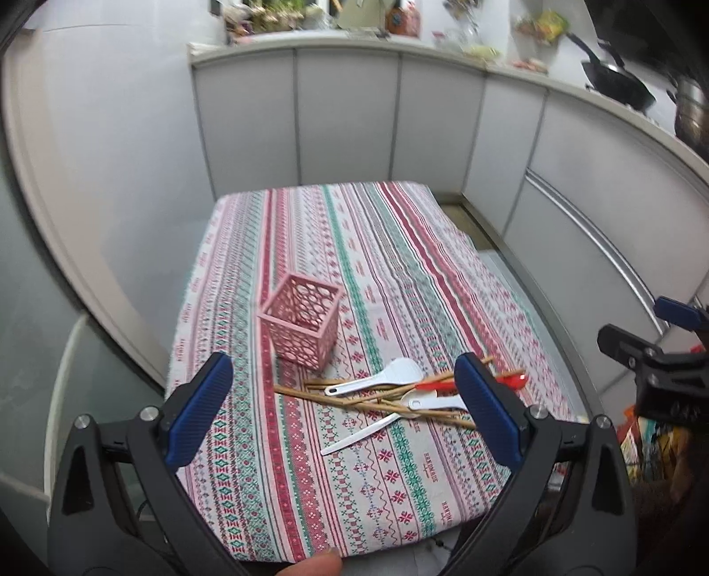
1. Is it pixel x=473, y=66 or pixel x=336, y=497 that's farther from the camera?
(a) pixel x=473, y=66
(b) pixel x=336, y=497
(a)
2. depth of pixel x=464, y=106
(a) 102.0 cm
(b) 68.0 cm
(a)
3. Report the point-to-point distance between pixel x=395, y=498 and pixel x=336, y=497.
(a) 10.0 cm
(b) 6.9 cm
(b)
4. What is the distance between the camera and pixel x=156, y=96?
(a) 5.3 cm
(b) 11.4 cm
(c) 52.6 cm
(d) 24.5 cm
(c)
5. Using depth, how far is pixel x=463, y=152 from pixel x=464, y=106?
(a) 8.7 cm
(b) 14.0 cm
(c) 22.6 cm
(c)
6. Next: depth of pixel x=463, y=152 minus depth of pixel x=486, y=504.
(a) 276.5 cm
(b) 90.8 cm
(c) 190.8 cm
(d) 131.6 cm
(b)
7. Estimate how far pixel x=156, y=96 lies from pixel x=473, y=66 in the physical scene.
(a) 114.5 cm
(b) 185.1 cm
(a)
